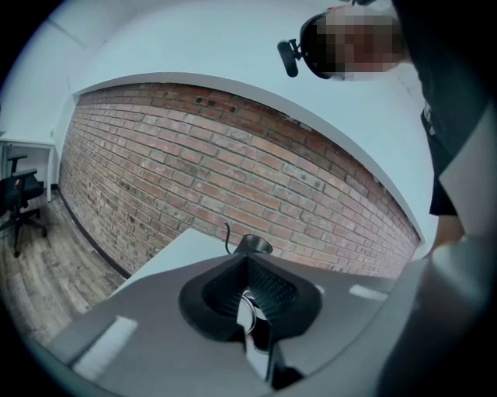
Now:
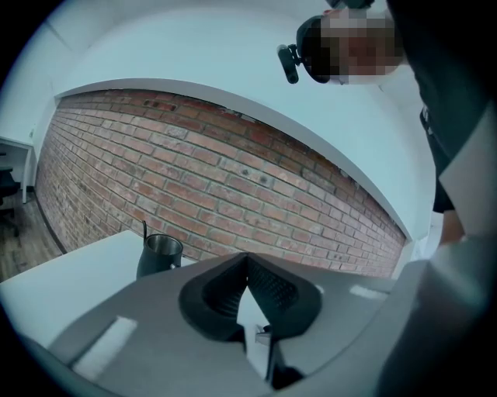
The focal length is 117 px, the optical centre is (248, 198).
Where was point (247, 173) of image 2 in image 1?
[305, 178]
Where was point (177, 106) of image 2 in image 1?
[237, 108]
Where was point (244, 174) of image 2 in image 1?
[302, 178]
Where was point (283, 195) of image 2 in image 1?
[331, 197]
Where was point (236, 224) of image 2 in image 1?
[293, 221]
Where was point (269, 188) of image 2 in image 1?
[321, 191]
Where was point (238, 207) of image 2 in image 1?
[296, 207]
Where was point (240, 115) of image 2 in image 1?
[298, 123]
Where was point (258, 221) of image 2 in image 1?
[311, 219]
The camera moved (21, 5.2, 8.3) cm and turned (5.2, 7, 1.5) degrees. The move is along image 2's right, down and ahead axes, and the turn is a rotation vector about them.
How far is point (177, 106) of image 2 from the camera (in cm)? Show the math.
Same point in image 1: (237, 108)
Lens distortion: too large to triangulate
Depth ≈ 42.3 cm
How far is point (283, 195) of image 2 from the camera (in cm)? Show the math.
Same point in image 1: (331, 197)
Lens distortion: too large to triangulate
Depth ≈ 51.0 cm
